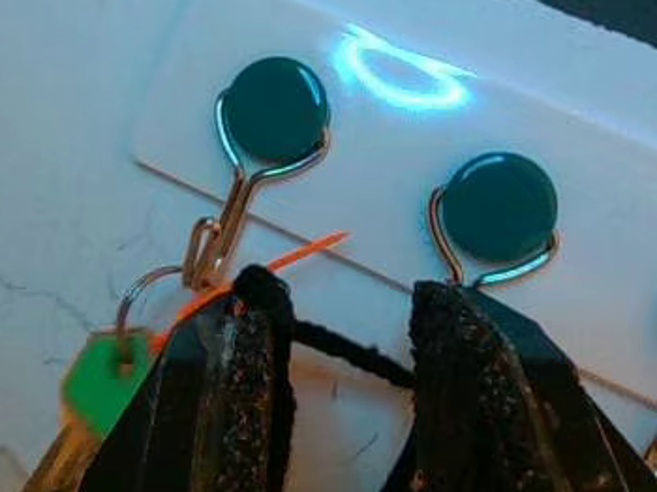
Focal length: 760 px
**Depth to the point at column 76, row 179, please.
Options: 0.082 m | 0.044 m | 0.154 m**
0.154 m

**From this vantage point, how far off is the point at column 301, row 181?
Options: 0.240 m | 0.143 m**
0.143 m

**how far away is the point at column 376, row 166 from the camera in this shot
Options: 0.201 m | 0.286 m | 0.141 m | 0.099 m**
0.141 m

**How far does the point at column 519, row 49 lie from the point of view of this shot?
Options: 0.230 m | 0.139 m**
0.139 m

